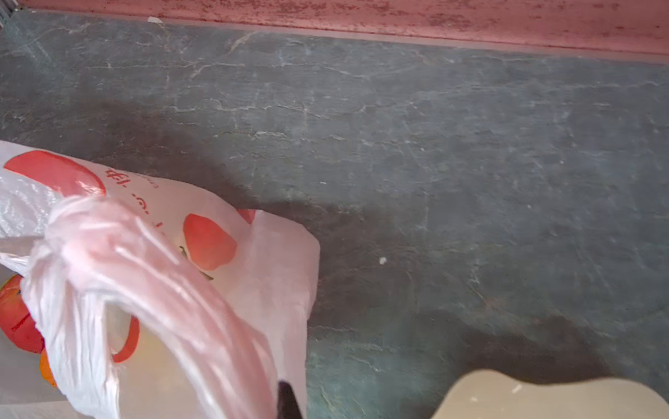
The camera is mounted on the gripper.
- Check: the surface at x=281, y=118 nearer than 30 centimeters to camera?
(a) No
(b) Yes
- a
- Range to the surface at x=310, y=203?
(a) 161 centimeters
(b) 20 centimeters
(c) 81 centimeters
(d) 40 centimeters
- d
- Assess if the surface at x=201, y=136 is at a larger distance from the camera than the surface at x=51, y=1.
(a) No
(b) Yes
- a
